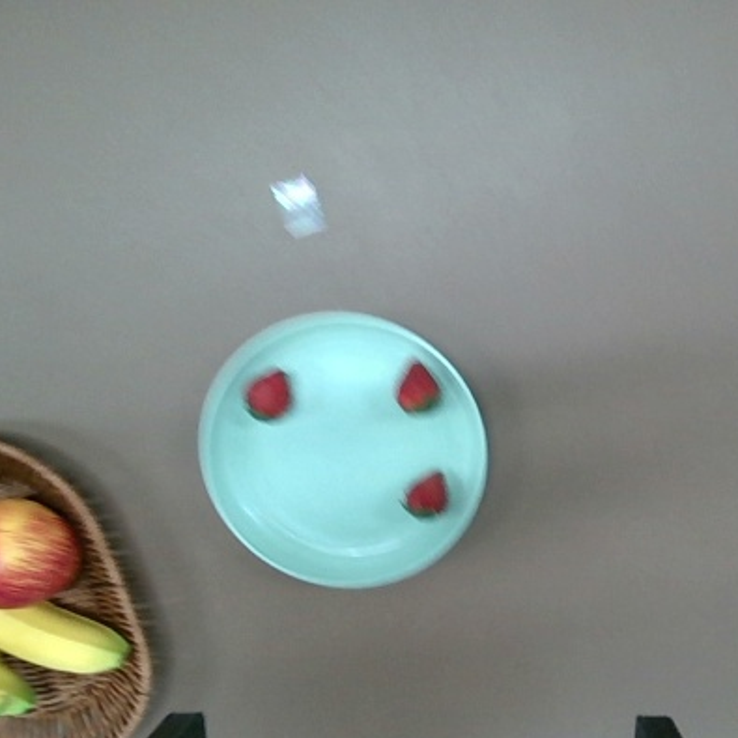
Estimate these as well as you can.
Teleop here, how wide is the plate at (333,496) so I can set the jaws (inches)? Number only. 8.0
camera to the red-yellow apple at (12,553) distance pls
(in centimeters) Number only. 47.8
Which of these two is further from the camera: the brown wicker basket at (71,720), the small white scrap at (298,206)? brown wicker basket
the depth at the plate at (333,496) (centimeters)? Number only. 53.5
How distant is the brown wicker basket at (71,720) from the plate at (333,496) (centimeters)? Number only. 28.4
